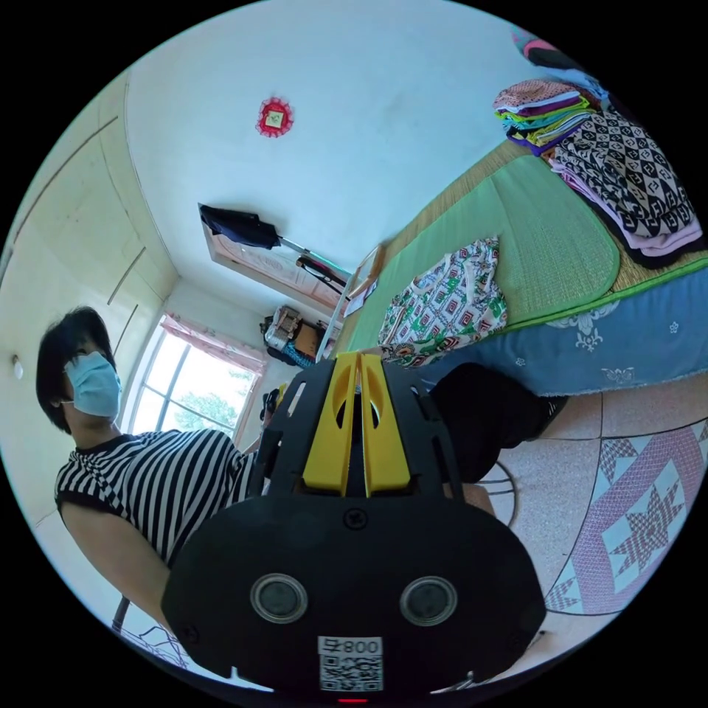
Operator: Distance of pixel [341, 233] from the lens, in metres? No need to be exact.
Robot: 1.8
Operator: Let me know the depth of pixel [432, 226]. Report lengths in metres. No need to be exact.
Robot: 1.1
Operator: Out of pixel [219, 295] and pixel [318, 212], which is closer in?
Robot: pixel [318, 212]
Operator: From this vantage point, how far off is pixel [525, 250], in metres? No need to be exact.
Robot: 0.5
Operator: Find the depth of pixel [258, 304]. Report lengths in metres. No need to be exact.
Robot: 3.7
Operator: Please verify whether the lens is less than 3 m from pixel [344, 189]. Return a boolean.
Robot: True
